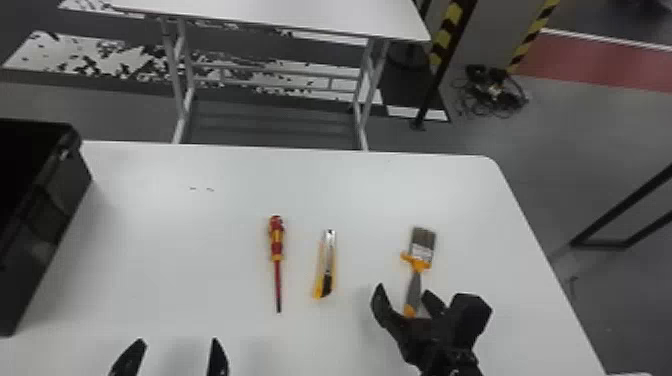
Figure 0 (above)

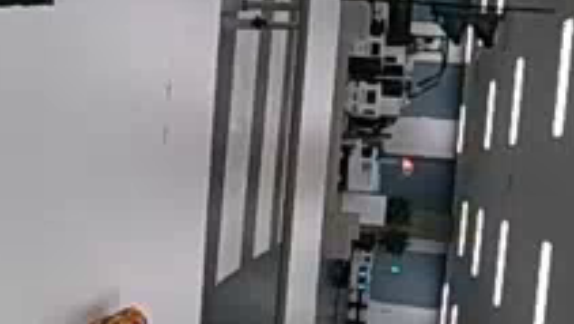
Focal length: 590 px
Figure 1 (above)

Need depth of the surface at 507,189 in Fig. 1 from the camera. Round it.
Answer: 9.0 m
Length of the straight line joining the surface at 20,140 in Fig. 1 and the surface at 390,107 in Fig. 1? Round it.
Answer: 10.2 m
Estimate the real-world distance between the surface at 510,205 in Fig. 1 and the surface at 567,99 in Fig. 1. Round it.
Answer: 2.7 m
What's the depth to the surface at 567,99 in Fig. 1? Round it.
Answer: 6.4 m
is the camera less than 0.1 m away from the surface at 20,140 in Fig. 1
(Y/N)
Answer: N
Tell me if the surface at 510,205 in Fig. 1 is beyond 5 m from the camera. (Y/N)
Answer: Y
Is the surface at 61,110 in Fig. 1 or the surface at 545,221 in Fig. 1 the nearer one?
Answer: the surface at 61,110 in Fig. 1
